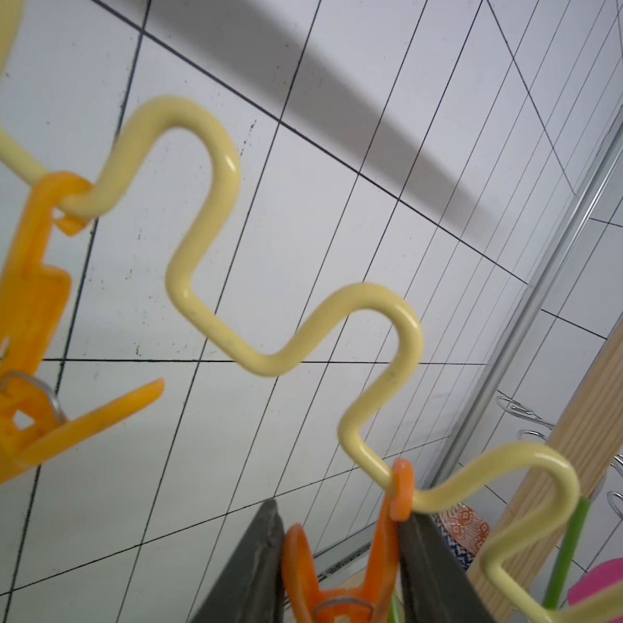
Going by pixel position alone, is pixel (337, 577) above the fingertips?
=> no
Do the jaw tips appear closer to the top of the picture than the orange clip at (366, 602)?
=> yes
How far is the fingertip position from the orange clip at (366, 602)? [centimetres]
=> roughly 2.1 cm
